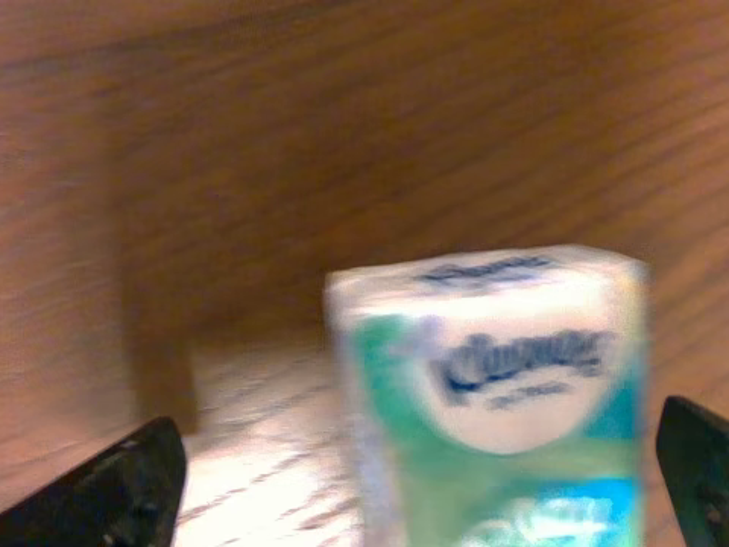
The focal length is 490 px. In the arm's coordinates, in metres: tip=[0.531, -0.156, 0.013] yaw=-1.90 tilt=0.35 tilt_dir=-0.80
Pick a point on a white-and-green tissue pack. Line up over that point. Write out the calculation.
White-and-green tissue pack: pixel (492, 339)
Spot straight below the gripper: (407, 452)
Gap right in the image: about 0.011 m
Gap up in the image: about 0.026 m
Image right, in the arm's axes = (cos(yaw), sin(yaw)) = (cos(-1.90), sin(-1.90)) = (-0.323, -0.946)
Image up, in the arm's axes = (-sin(yaw), cos(yaw)) = (0.946, -0.323)
Move = gap right * image right + gap up * image up = 0.011 * (-0.323, -0.946) + 0.026 * (0.946, -0.323) = (0.021, -0.019) m
Target = tip + move = (0.531, -0.156) + (0.021, -0.019) = (0.552, -0.175) m
Distance to move = sqrt(0.021^2 + (-0.019)^2) = 0.028 m
Lined up to begin with (within 0.02 m)? 0.028 >= 0.02, so no
